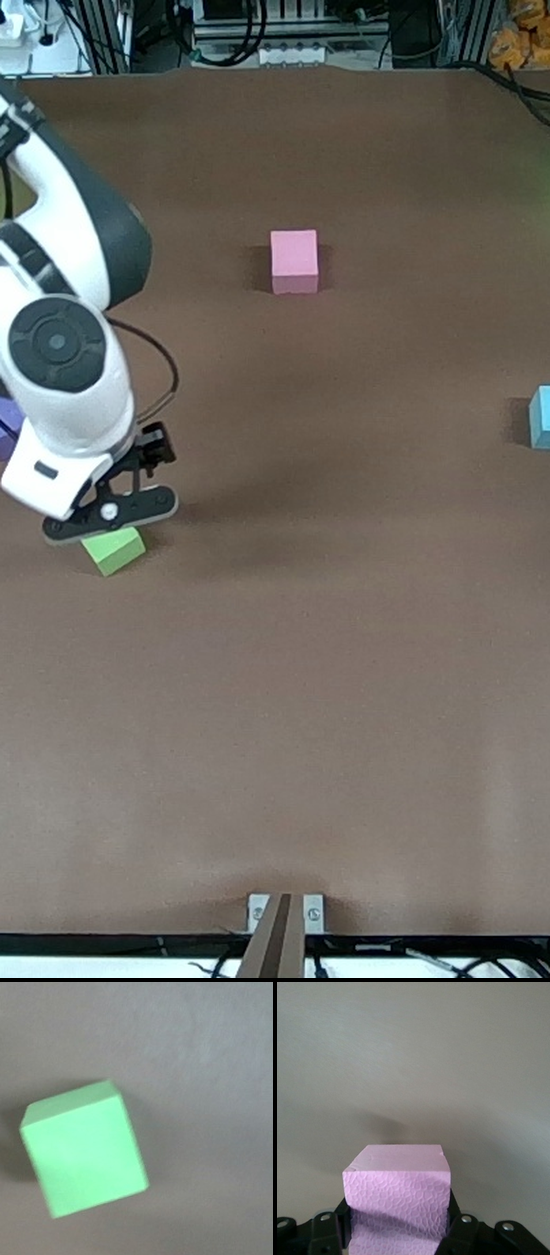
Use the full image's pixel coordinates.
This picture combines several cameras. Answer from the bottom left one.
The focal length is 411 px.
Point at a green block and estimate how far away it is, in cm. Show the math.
Position in the image: (83, 1149)
Endpoints: (33, 1165), (133, 1131)
Apparent span = sqrt((133 - 33)**2 + (1165 - 1131)**2) = 106 px
Physical span ~ 5.9 cm
Depth = focal length * physical span / apparent span = 411 * 5.9 / 106 = 22.9 cm
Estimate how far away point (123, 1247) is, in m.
0.32
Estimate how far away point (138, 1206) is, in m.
0.31
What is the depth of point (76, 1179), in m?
0.23
